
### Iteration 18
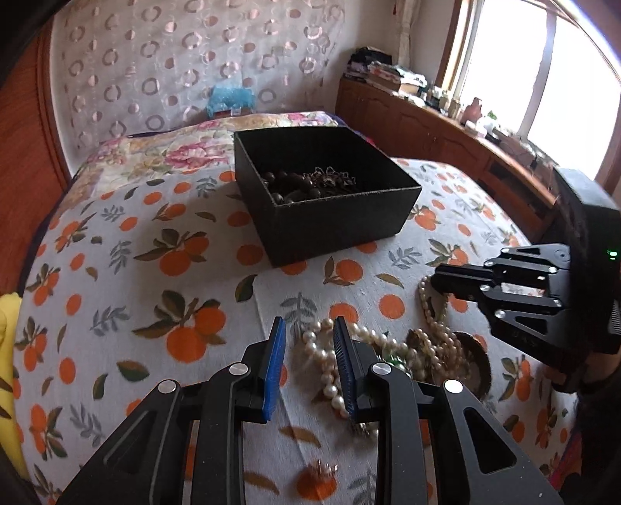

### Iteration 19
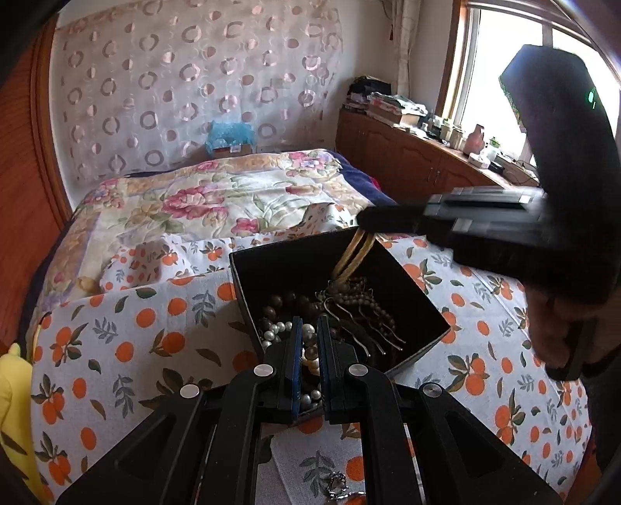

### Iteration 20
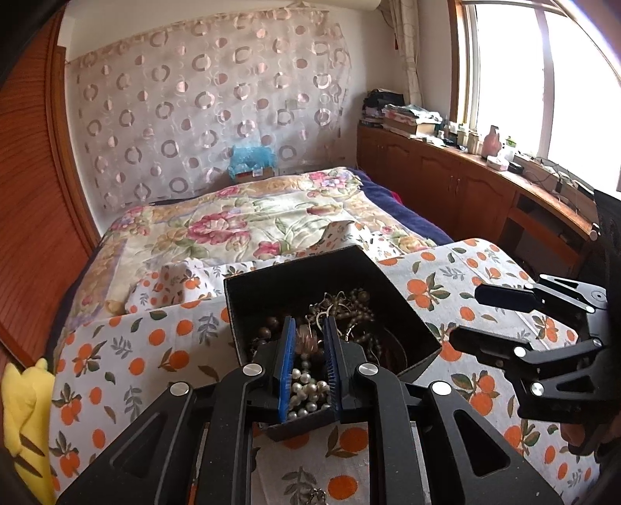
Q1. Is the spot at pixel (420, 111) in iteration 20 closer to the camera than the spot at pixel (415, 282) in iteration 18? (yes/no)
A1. no

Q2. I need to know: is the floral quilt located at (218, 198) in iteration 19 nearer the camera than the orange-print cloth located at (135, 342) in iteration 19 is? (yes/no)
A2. no

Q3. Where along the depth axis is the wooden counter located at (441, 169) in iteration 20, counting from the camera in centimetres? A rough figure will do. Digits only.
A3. 124

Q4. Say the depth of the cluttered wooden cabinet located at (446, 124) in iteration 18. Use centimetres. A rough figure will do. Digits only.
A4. 105

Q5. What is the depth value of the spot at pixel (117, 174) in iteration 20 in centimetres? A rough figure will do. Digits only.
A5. 134

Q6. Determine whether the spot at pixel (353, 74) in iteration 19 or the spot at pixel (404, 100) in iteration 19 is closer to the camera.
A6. spot at pixel (404, 100) in iteration 19

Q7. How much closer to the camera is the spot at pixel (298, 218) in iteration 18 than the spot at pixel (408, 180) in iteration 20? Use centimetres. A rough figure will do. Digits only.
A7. 142

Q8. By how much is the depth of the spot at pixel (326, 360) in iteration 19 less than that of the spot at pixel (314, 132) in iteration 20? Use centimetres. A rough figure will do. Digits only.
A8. 169

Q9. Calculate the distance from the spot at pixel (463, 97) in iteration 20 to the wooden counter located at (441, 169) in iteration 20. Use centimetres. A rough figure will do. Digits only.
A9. 77

